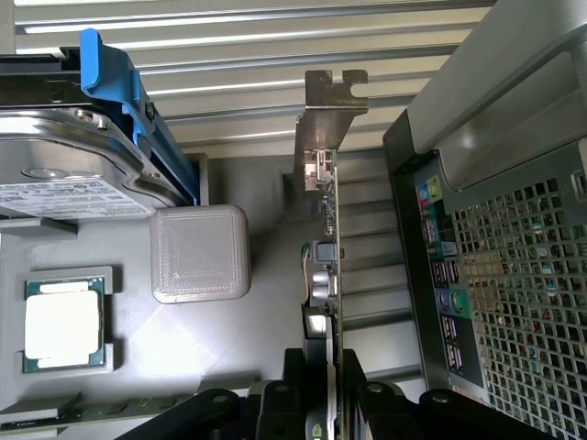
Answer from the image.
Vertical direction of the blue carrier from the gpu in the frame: up
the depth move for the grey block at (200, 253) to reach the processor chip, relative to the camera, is farther
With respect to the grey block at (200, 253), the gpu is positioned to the right in the frame.
